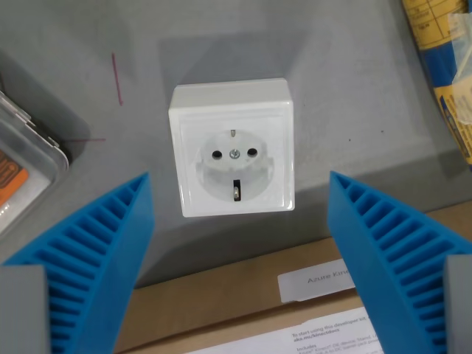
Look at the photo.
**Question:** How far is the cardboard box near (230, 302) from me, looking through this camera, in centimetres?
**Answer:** 27.1 cm

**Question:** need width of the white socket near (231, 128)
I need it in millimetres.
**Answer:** 60 mm

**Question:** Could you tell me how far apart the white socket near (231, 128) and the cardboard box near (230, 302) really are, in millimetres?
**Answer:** 113 mm

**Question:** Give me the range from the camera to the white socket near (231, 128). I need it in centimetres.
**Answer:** 21.7 cm

